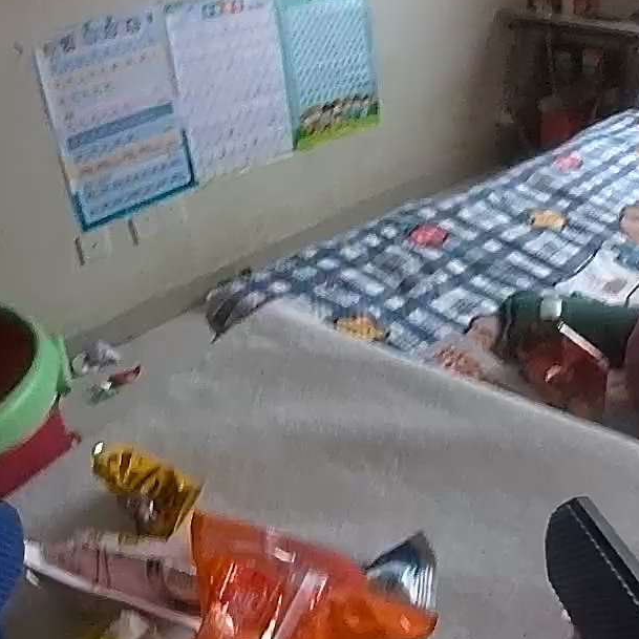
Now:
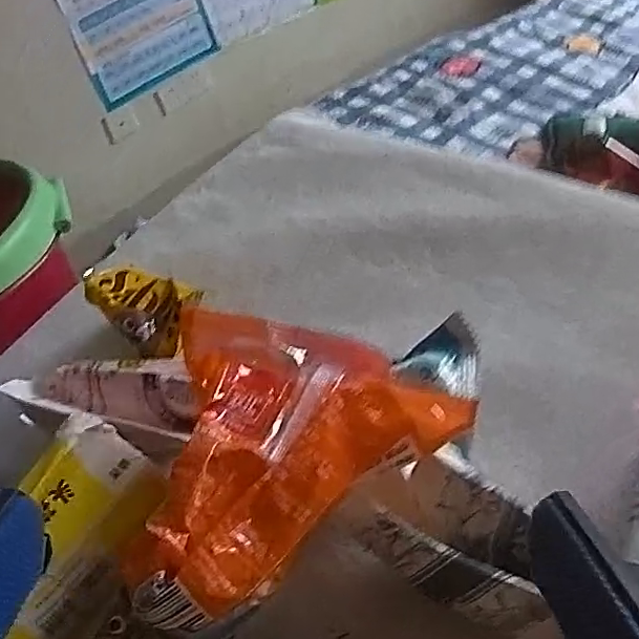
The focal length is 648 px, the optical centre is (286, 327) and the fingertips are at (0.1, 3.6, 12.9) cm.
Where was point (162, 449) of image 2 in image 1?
[168, 628]
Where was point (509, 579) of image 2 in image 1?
out of view
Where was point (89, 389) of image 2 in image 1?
[97, 565]
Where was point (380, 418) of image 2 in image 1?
[357, 624]
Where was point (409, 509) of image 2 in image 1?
out of view
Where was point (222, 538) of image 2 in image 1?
out of view
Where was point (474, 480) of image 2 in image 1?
out of view
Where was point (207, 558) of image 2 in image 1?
out of view
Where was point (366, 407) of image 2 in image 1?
[347, 615]
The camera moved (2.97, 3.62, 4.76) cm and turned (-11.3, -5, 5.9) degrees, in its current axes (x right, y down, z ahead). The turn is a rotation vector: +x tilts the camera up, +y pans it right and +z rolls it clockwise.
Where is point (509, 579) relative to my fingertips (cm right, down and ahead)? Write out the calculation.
Match in image 1: out of view, so can't triangulate
Estimated depth ≈ 17.7 cm
Right of the camera ≈ 6.7 cm
Down from the camera ≈ 7.6 cm
From the fingertips = (right, down, depth) - fingertips = (6.7, 7.6, 17.7) - (0.1, 3.6, 12.9) = (6.6, 4.0, 4.8) cm
If I closed now, would that point be between the fingertips? no
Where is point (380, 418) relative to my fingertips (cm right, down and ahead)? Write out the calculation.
Match in image 1: (357, 624)
Lens distortion: too large to triangulate
Estimated depth ≈ 20.6 cm
Right of the camera = (x - centre x) * depth / focal length = (380 - 286) * 20.6 / 648 = 3.0 cm
Down from the camera = (y - centre y) * depth / focal length = (418 - 327) * 20.6 / 648 = 2.9 cm
From the fingertips = (right, down, depth) - fingertips = (3.0, 2.9, 20.6) - (0.1, 3.6, 12.9) = (2.9, -0.7, 7.7) cm
If I closed now, would that point be between the fingertips? no
